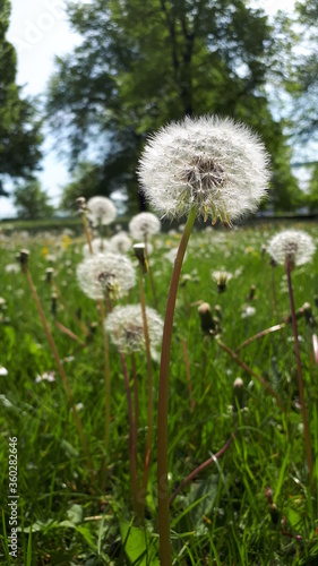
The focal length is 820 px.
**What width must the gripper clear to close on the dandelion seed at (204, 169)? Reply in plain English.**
Width-wise, the dandelion seed at (204, 169) comes in at 4.8 cm.

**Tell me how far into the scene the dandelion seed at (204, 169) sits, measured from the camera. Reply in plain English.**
The camera depth at the dandelion seed at (204, 169) is 30.4 cm.

